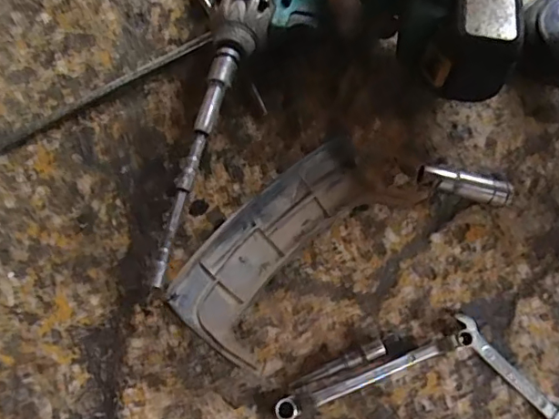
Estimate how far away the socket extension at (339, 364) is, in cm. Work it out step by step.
Endpoints: (293, 389), (384, 344)
Physical size: about 8.1 cm
Apparent size = sqrt((384 - 293)^2 + (389 - 344)^2) = 102 px
Focal length: about 520 px
Depth = focal length * physical size / apparent size = 520 * 8.1 / 102 = 41.3 cm
